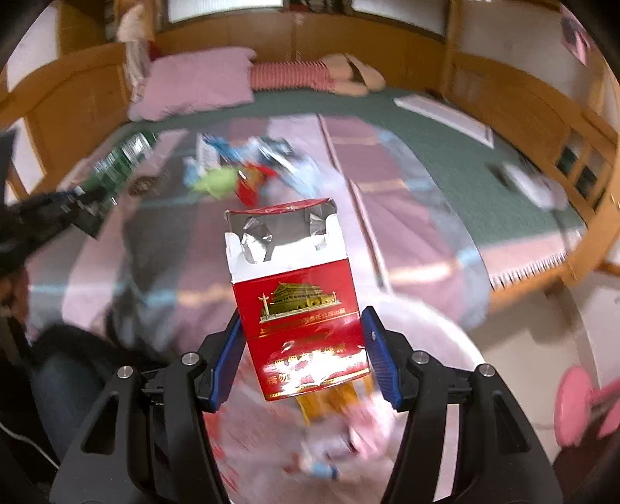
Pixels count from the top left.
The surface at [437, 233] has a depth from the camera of 351 mm.
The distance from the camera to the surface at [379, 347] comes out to 86 mm.
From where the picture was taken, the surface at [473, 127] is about 851 mm away.
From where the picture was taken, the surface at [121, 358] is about 219 mm away.
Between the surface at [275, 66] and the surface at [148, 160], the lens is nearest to the surface at [148, 160].
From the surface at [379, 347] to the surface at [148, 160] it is 671 mm.
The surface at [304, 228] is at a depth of 112 mm.
